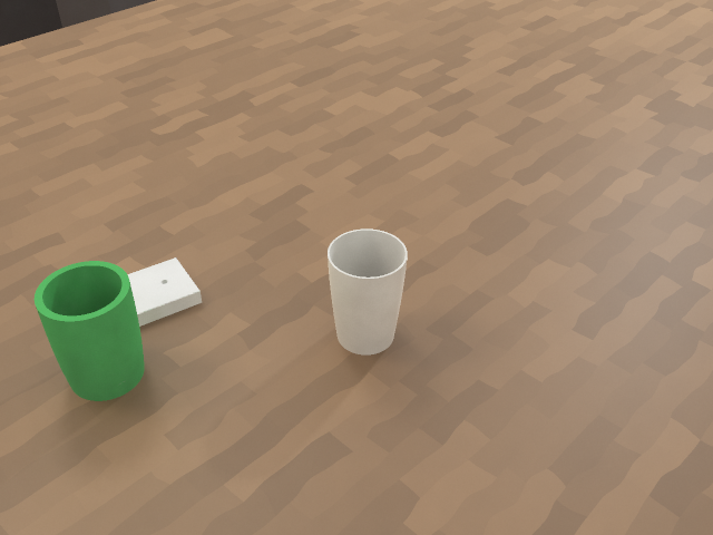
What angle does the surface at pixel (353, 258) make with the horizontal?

86°

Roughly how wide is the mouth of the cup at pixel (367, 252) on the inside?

4.7 cm

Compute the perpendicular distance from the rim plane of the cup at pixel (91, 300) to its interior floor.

6.6 cm

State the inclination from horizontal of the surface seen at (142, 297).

0°

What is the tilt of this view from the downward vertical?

51°

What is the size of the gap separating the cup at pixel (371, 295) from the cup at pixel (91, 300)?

11.9 cm

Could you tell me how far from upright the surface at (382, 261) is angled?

4°

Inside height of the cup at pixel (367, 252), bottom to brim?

6.9 cm

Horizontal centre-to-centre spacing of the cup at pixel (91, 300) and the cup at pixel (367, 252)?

17.0 cm

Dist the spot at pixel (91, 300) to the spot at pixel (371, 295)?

17.6 cm

